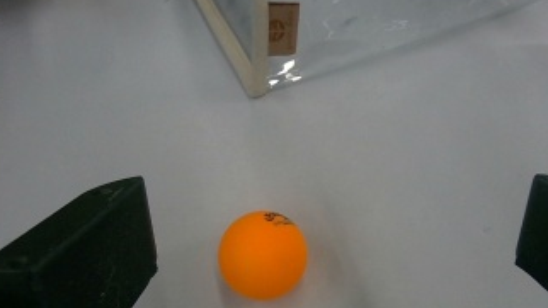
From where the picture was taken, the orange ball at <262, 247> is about 15.5 centimeters away.
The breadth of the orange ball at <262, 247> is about 3.8 centimeters.
